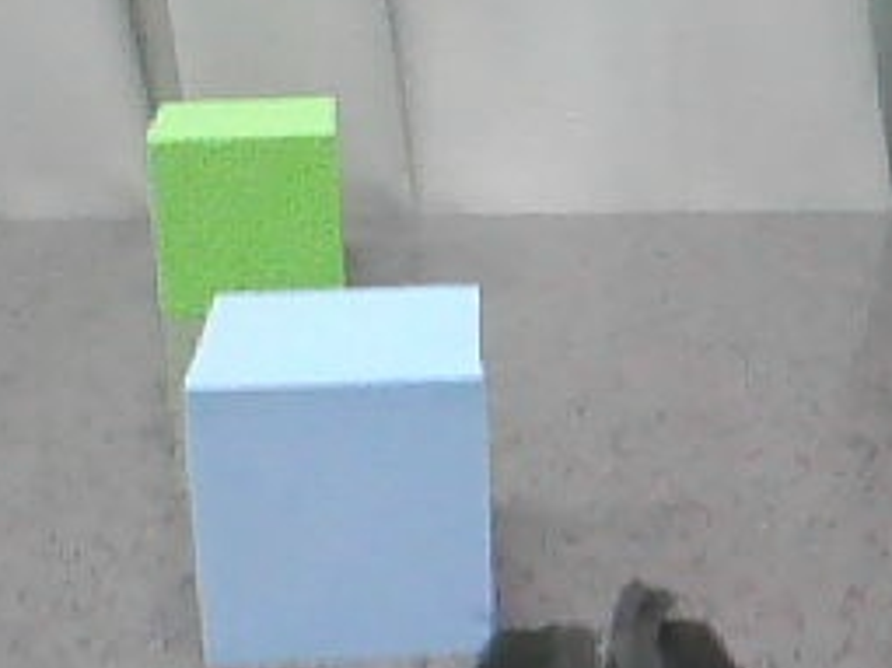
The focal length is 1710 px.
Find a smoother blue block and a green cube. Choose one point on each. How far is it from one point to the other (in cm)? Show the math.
Smoother blue block: at (334, 407), depth: about 33.8 cm
Green cube: at (239, 169), depth: about 56.1 cm
Offset across the image: about 9.5 cm
Depth offset = 56.1 - 33.8 = 22.3 cm
Total distance = sqrt(offset across the image^2 + depth offset^2) = sqrt(9.5^2 + 22.3^2) = 24.2 cm
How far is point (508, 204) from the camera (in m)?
0.712
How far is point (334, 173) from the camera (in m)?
0.566
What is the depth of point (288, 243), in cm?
57.2
